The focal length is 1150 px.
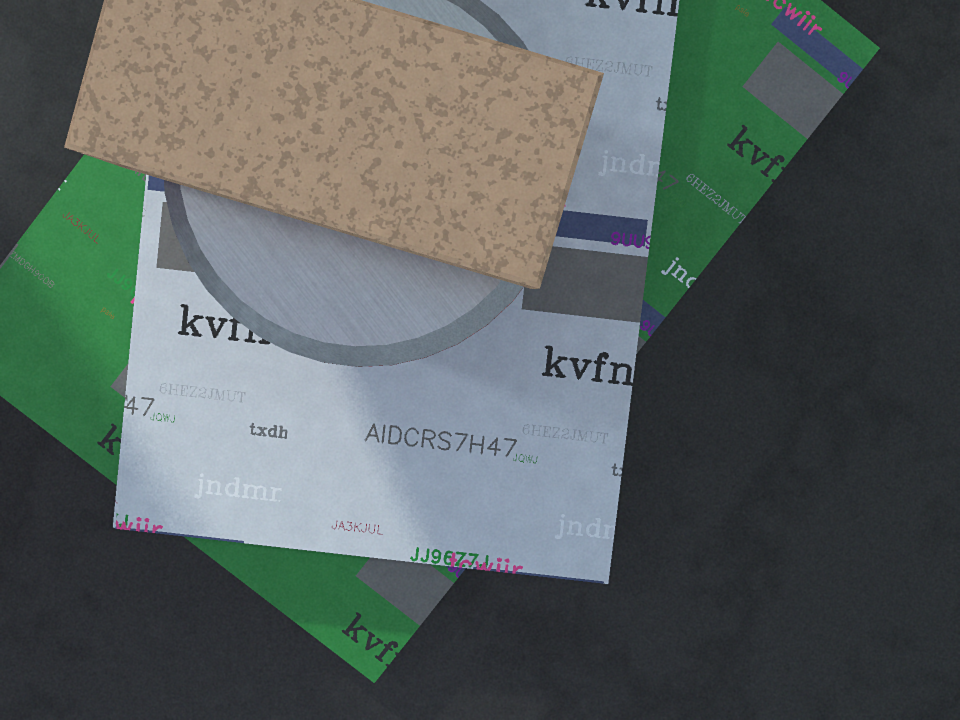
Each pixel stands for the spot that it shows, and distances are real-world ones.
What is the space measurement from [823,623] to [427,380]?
0.14 m

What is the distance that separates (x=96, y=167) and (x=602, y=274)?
148 mm

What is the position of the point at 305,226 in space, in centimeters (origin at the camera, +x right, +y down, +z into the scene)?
(-3.2, -2.4, 20.7)

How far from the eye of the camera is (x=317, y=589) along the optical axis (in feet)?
1.10

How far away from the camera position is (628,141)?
31.5 cm

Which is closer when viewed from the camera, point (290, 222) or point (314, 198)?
point (314, 198)

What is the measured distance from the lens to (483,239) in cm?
17.6

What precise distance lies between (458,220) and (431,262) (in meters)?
0.03

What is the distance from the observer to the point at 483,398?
0.32 m

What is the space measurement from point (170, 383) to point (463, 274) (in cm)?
14.1

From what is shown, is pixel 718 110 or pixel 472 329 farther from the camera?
pixel 718 110

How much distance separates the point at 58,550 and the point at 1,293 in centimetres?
7.9

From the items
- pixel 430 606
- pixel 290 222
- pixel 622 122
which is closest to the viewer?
pixel 290 222

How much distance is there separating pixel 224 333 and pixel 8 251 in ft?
0.25

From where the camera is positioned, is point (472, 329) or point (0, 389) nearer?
point (472, 329)

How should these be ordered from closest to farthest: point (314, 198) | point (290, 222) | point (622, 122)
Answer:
point (314, 198)
point (290, 222)
point (622, 122)

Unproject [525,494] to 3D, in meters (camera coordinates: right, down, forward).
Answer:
(0.013, 0.038, 0.321)

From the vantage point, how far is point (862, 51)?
32.7 centimetres

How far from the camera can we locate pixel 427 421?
1.050ft

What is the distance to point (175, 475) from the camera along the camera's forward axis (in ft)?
1.05

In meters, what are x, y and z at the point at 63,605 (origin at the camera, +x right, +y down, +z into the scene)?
(-0.126, 0.074, 0.347)

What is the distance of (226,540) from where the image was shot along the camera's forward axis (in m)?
0.32

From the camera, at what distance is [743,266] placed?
0.34 m
